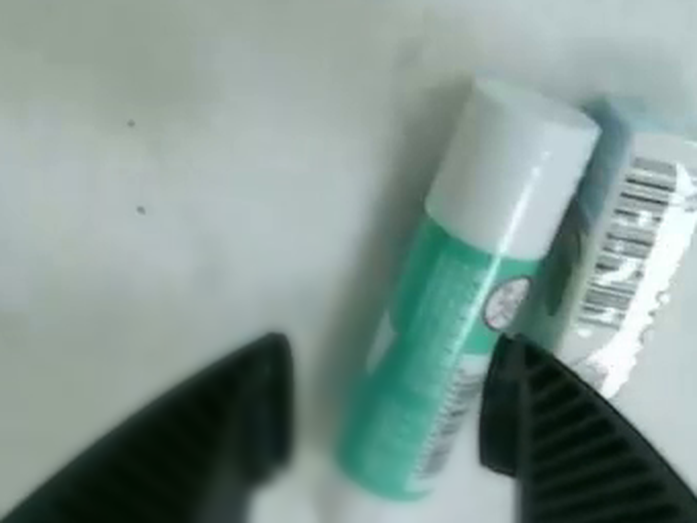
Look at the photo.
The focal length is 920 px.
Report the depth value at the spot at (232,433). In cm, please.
I'd estimate 12 cm.
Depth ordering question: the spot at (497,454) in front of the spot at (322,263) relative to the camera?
yep
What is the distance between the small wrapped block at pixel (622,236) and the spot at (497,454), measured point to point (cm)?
It comes to 5 cm.
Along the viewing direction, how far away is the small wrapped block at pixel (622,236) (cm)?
The depth is 15 cm.
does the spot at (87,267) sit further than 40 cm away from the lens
nope
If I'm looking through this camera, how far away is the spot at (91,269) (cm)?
Somewhere near 17 cm.
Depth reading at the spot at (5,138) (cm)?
Maybe 16 cm.
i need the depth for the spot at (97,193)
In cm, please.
About 16 cm from the camera.
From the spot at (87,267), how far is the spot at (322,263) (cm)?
Looks like 4 cm.
